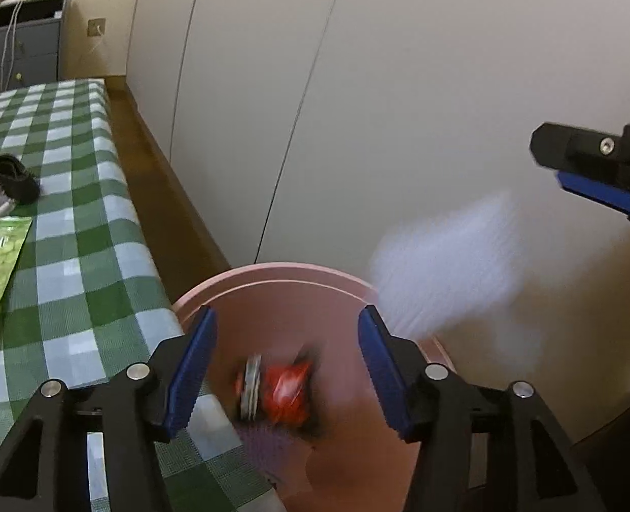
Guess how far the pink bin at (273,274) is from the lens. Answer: 27.2 centimetres.
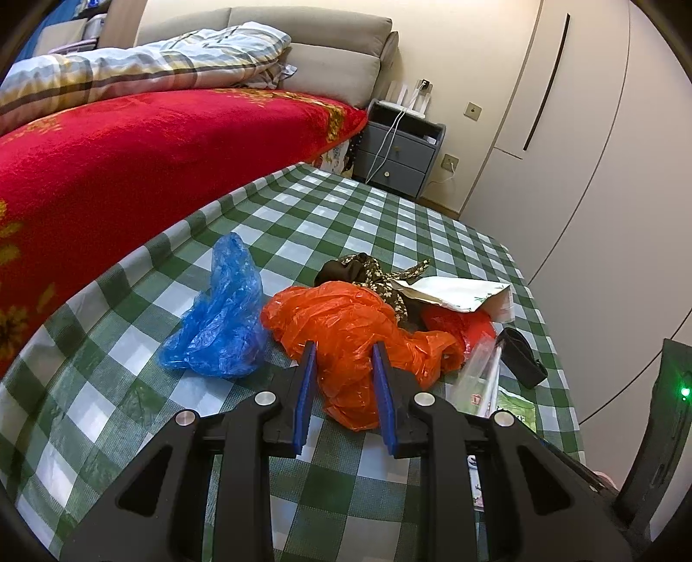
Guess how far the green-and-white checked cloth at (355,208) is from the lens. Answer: 40.6 centimetres.
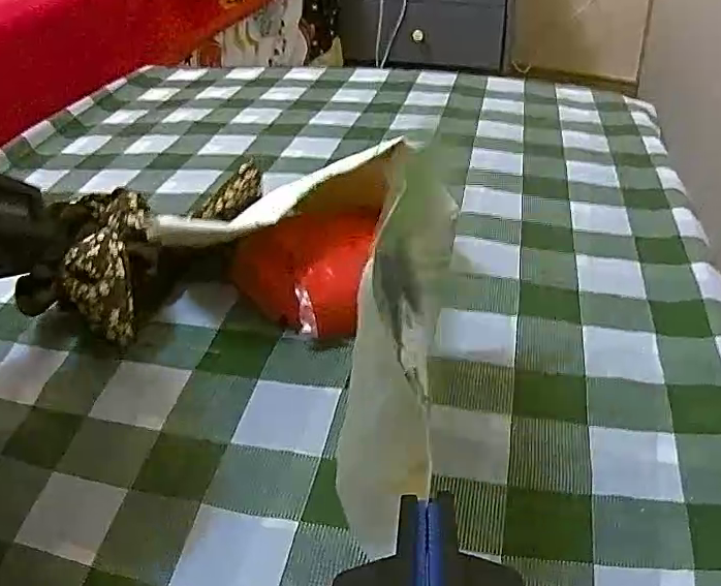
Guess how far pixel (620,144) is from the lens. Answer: 41.6 centimetres.
